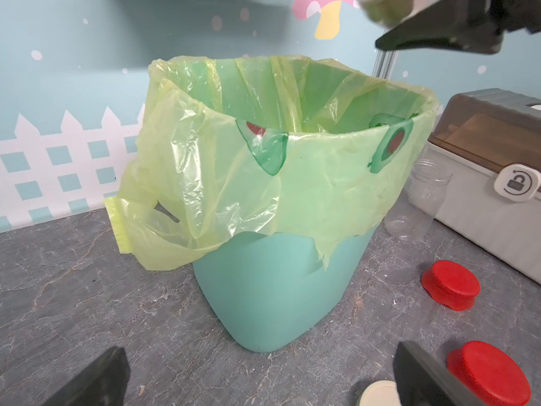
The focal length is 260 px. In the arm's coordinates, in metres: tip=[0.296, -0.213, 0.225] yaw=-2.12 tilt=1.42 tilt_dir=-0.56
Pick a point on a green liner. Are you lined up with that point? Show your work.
Green liner: at (285, 180)
Where the gripper would land if lowered vertically: below the picture
Offset right in the picture: about 0.014 m
Offset up in the picture: about 0.083 m
Picture right, in the arm's axes = (cos(yaw), sin(yaw)) = (cos(-2.12), sin(-2.12)) = (-0.522, -0.853)
Picture up, in the arm's axes = (-sin(yaw), cos(yaw)) = (0.853, -0.522)
Move = offset right * picture right + offset up * picture up = 0.014 * (-0.522, -0.853) + 0.083 * (0.853, -0.522) = (0.063, -0.055) m
Target = tip + move = (0.296, -0.213) + (0.063, -0.055) = (0.359, -0.268) m
Length of the move = sqrt(0.063^2 + (-0.055)^2) = 0.084 m
Lined up (within 0.02 m)? 0.084 >= 0.02, so no
